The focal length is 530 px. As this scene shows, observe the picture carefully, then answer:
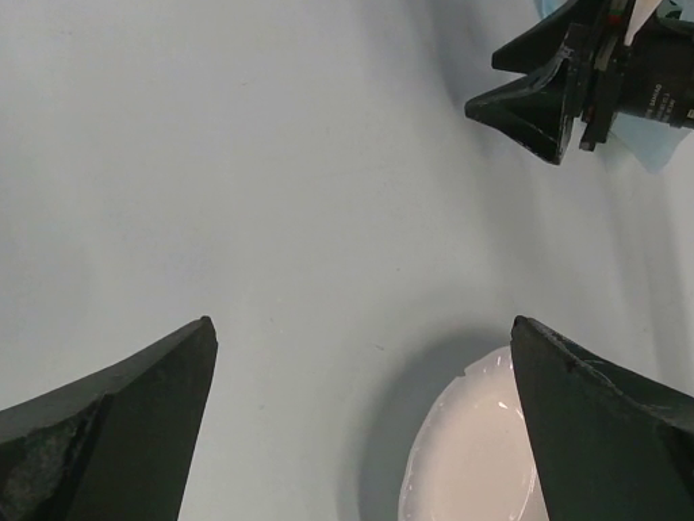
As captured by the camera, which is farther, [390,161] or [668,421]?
[390,161]

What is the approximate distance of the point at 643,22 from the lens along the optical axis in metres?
0.264

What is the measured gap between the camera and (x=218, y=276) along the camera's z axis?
0.969ft

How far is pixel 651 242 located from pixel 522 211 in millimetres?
205

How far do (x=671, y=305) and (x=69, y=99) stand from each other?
1.916 ft

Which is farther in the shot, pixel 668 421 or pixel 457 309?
pixel 457 309

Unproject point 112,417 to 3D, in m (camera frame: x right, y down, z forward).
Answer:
(-0.040, 0.027, 0.091)

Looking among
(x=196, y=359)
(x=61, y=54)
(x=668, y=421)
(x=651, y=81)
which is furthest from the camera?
(x=651, y=81)

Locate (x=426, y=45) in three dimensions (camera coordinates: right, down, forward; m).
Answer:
(0.059, -0.158, 0.382)

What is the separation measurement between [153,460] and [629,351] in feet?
1.689

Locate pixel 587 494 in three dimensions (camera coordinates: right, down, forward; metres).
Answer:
(0.046, 0.044, 0.096)

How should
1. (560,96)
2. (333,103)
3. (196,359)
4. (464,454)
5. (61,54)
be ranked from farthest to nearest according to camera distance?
(464,454)
(333,103)
(560,96)
(61,54)
(196,359)

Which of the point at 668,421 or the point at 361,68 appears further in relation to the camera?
the point at 361,68

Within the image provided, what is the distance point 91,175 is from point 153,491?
0.201 m

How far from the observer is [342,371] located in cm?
33.5

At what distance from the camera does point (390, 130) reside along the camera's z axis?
14.21 inches

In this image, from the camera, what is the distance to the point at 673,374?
21.74 inches

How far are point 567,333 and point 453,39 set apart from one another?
26.6 centimetres

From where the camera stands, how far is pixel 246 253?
0.305 meters

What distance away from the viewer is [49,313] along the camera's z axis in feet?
0.830

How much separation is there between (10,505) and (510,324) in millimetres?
392

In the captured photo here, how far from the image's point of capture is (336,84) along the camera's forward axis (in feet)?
1.117

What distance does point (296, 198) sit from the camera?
0.323 meters
